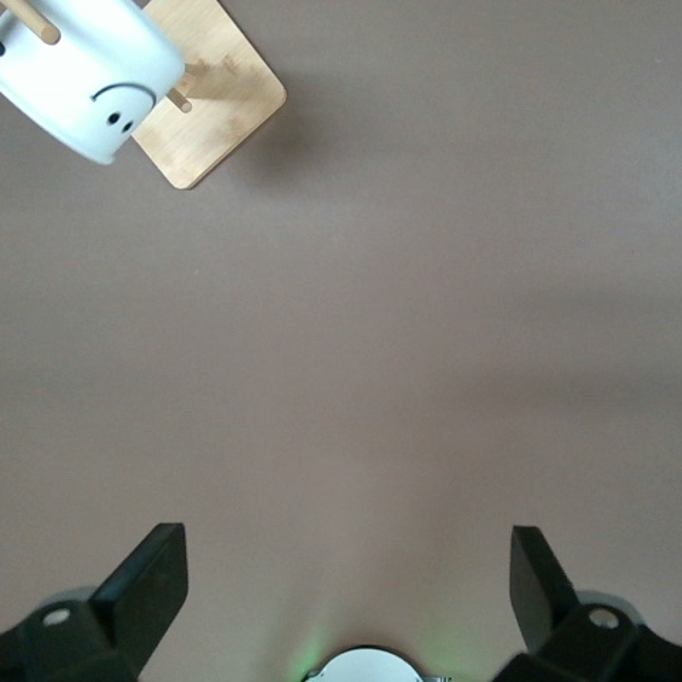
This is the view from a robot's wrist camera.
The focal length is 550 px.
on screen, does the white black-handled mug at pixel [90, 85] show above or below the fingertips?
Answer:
above
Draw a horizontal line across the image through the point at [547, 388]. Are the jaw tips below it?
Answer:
yes
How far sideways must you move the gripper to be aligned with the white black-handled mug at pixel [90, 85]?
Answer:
15.6 cm to the left
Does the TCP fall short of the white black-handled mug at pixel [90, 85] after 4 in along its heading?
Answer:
yes
